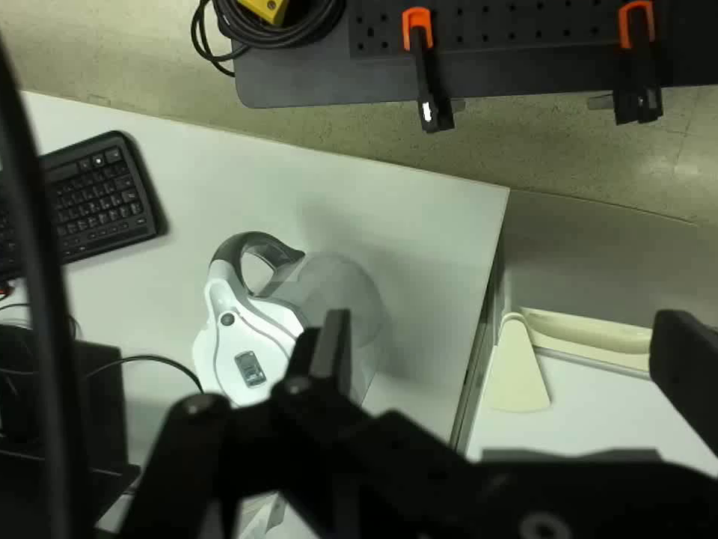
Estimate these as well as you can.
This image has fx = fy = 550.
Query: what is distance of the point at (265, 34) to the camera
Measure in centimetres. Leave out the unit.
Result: 60.1
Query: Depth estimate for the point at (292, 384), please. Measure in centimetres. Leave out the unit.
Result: 11.6
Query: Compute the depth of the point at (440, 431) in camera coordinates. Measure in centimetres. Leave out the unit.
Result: 82.0
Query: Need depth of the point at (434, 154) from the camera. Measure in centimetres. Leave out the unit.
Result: 142.8
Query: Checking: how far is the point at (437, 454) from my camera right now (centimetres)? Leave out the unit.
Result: 8.8
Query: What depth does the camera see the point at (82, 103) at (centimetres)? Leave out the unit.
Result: 82.8
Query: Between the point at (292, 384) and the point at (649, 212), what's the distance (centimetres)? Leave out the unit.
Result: 143.1
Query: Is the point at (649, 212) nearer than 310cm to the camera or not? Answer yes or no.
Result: Yes.
